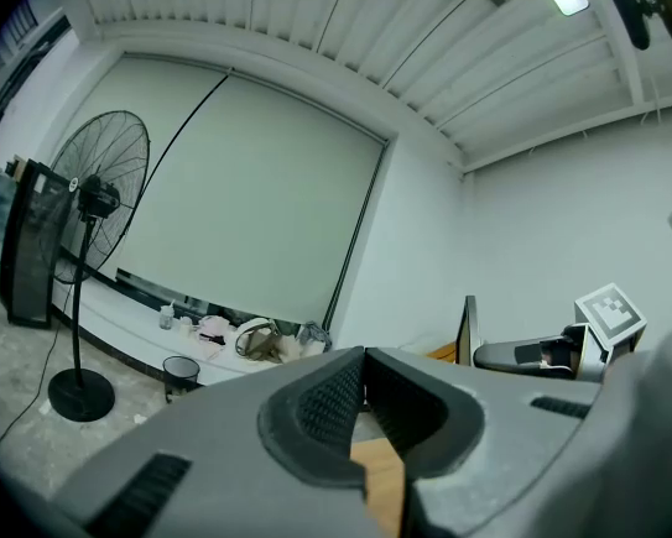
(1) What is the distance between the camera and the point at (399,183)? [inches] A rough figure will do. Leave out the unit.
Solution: 58
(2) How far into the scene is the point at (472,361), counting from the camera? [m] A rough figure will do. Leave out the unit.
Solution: 0.17
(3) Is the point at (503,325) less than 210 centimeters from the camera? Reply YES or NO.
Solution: YES
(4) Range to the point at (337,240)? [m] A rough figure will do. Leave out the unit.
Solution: 1.57
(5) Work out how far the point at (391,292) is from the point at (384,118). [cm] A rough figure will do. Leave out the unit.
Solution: 157
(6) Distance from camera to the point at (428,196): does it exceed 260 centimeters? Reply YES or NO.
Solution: NO
